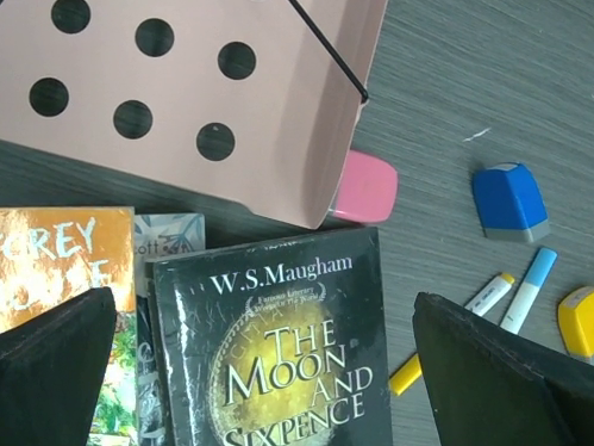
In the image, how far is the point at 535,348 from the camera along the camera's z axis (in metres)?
0.099

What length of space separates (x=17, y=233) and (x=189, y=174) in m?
0.086

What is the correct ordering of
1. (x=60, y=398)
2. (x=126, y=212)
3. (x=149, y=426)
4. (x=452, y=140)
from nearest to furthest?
(x=60, y=398)
(x=126, y=212)
(x=149, y=426)
(x=452, y=140)

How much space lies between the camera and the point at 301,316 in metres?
0.304

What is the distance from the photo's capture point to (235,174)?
26.2 centimetres

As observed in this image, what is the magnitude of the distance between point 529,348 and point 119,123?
22.4 centimetres

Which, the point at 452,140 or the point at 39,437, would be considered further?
the point at 452,140

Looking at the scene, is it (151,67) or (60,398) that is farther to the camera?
(151,67)

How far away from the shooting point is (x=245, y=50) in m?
0.267

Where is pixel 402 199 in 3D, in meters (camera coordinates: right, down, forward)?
(0.073, -0.016, 0.361)

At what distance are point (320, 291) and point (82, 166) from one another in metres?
0.157

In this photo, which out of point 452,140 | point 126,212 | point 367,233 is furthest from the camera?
point 452,140

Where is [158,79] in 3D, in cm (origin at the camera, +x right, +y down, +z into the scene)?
(-7.0, -7.3, 25.9)

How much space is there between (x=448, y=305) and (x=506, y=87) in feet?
1.010

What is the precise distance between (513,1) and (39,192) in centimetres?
35.1

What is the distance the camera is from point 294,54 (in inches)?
10.47

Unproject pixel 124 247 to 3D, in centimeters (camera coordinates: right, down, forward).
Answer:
(-8.5, 1.2, 24.7)

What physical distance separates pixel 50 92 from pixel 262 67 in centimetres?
10.9

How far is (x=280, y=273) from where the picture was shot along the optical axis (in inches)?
11.61

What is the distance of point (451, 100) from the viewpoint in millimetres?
371

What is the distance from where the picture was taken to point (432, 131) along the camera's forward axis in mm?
367

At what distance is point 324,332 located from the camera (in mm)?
313

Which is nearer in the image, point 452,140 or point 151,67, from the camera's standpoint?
point 151,67
